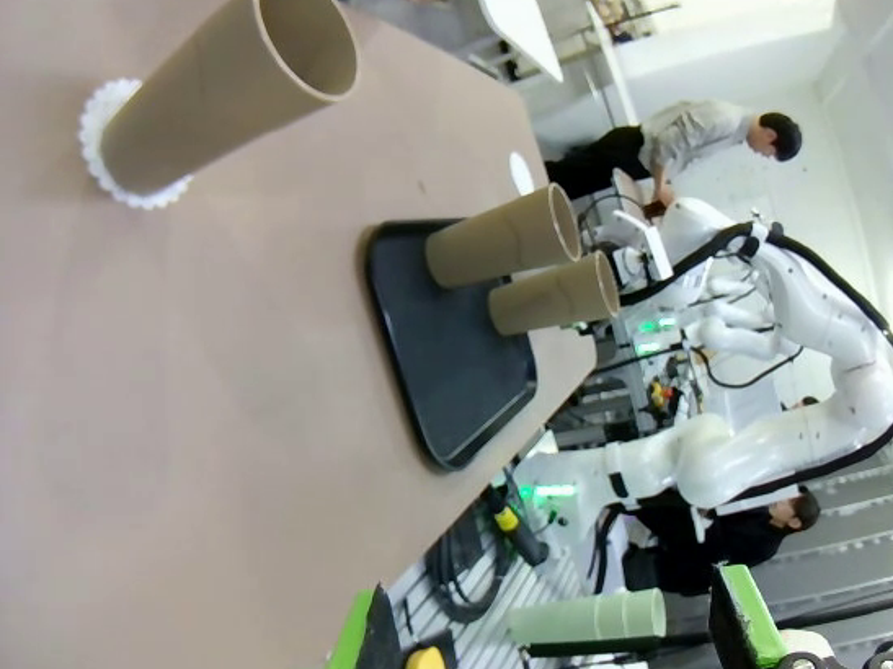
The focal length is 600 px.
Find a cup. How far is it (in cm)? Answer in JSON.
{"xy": [529, 232], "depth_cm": 59.4}
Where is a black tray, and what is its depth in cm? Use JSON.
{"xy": [464, 376], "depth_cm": 68.0}
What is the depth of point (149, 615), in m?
0.271
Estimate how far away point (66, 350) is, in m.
0.258
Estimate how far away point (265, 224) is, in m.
0.428
